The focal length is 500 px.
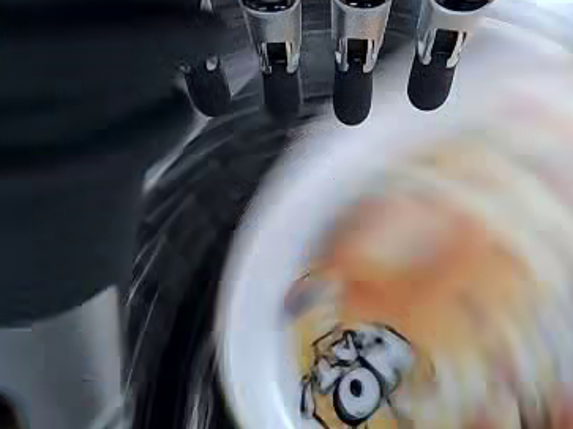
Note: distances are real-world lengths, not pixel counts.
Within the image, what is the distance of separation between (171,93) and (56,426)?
5.8 centimetres

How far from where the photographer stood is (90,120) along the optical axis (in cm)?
5.5

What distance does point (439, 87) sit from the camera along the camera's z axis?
0.144 m

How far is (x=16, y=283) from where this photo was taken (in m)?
0.063

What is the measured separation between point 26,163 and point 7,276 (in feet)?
0.055

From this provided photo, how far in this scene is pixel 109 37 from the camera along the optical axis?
0.049 metres

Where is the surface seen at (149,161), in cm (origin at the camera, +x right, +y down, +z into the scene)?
(-1.7, -0.7, 6.4)

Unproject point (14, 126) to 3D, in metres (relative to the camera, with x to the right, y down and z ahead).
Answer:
(-0.027, -0.009, 0.050)

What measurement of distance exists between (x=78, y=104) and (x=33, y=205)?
0.041ft

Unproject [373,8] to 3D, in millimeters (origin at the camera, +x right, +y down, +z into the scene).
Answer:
(20, -48, 113)

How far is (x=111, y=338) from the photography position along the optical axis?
0.263 feet

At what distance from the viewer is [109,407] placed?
89 millimetres

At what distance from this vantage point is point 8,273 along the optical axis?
0.062m

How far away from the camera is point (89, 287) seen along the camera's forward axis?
69 mm

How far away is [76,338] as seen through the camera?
73mm
